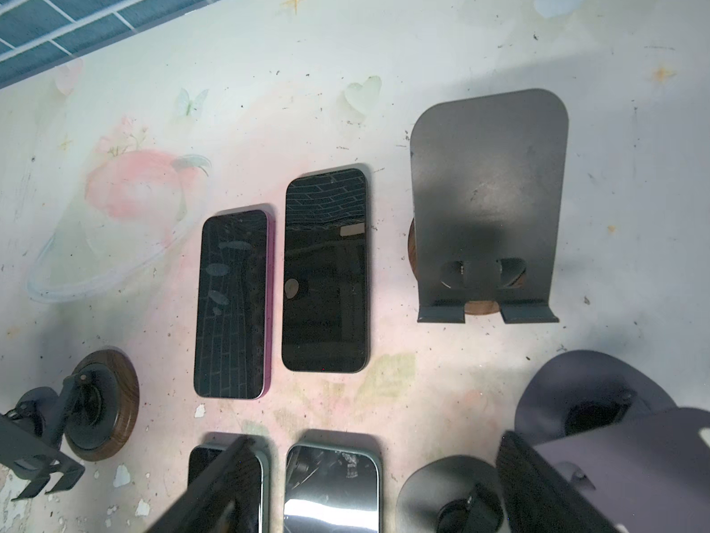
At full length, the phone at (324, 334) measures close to 147 millimeters.
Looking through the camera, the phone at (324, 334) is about 231 millimeters away.
